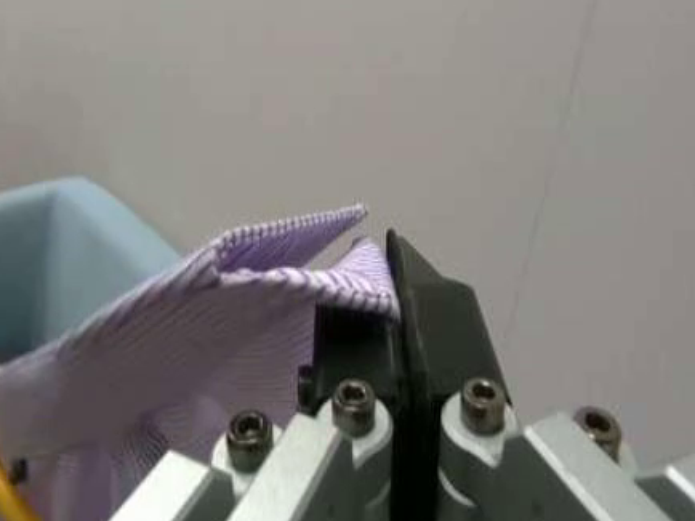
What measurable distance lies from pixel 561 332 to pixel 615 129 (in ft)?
0.522

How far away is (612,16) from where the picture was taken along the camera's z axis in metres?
0.522

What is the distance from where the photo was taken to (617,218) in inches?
20.05

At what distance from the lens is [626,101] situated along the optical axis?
0.510 meters

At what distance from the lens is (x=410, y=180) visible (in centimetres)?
66.8

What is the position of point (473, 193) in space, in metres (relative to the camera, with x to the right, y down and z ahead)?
(0.146, -0.058, 0.611)

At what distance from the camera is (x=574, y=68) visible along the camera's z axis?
543 millimetres

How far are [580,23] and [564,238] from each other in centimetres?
16.6

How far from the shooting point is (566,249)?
0.541 meters

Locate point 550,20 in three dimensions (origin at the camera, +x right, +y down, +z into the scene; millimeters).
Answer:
(216, -191, 562)

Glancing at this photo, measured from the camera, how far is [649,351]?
18.94 inches

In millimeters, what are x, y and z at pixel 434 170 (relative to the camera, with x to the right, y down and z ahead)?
(107, -82, 645)

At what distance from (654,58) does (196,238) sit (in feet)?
2.430

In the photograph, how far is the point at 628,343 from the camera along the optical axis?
494mm

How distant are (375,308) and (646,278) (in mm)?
454

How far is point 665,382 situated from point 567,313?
0.323ft

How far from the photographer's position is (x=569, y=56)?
1.796 feet
